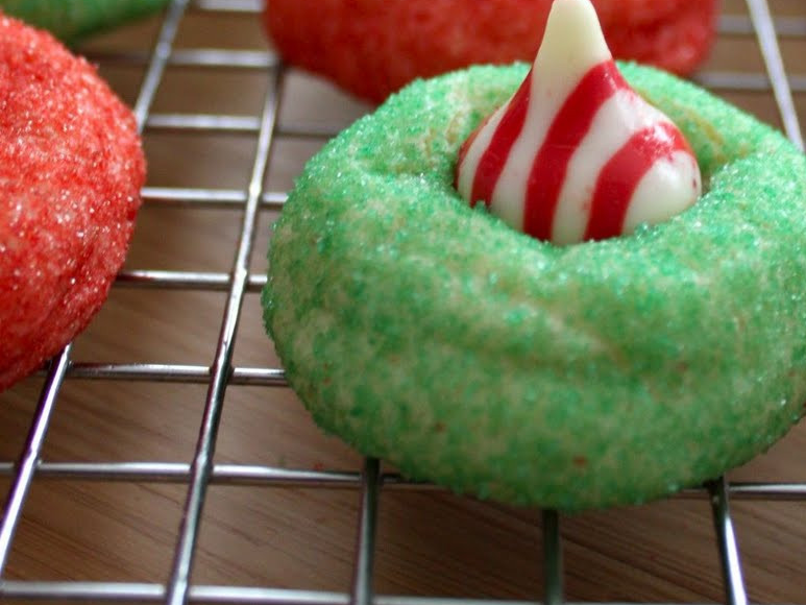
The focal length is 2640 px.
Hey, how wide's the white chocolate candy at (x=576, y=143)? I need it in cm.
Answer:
2.2 centimetres.
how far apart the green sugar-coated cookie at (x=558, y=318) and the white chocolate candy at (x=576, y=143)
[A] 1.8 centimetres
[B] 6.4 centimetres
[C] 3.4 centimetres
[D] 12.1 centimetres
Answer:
A
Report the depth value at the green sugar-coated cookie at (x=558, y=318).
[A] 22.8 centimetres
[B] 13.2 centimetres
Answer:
A
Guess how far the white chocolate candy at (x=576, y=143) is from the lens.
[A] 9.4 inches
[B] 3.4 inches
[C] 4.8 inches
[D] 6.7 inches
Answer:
A
